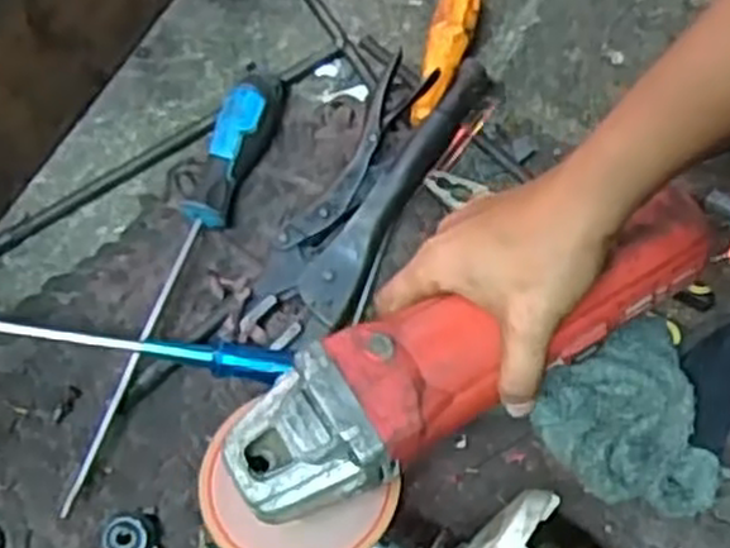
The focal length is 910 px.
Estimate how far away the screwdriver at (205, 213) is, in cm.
57.9
